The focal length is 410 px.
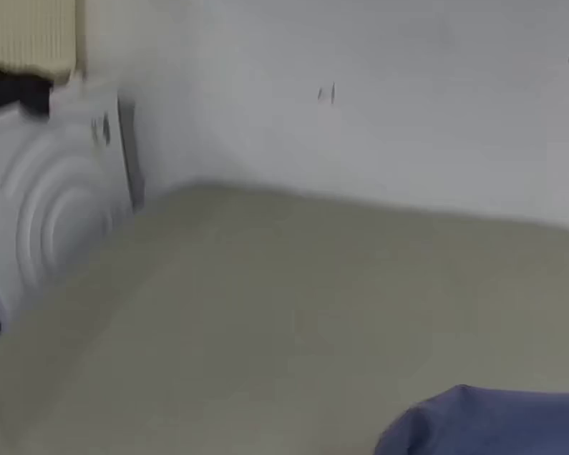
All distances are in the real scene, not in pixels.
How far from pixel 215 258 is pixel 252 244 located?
8.9 cm

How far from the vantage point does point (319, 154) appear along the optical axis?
1152 millimetres

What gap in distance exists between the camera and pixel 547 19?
0.822 meters

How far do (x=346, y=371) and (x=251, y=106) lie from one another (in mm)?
862

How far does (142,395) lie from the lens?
1.627 ft

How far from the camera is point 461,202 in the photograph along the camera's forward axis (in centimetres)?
107.6

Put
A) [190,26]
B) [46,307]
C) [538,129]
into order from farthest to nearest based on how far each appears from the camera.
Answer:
[190,26] → [538,129] → [46,307]

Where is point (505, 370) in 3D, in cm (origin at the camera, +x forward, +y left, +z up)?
(47.8, -30.4, -19.5)

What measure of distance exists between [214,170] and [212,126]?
137mm

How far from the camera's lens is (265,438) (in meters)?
0.423

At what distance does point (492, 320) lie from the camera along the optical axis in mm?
582

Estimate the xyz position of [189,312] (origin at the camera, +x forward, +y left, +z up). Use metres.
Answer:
(0.652, 0.159, -0.132)

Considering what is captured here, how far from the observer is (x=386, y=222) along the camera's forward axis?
37.13 inches

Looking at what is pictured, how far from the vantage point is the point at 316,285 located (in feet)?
2.309

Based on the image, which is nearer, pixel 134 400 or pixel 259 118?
pixel 134 400

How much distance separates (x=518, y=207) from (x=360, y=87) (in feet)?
1.828

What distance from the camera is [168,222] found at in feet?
3.189

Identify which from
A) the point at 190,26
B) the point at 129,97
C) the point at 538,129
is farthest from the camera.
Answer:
the point at 129,97

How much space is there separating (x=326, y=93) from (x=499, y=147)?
0.491m

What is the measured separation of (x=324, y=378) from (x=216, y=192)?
0.750 meters

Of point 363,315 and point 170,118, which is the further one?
point 170,118

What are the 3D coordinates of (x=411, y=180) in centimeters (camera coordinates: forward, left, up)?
(110.0, -34.7, 13.8)

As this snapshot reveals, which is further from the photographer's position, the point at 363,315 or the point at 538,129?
the point at 538,129
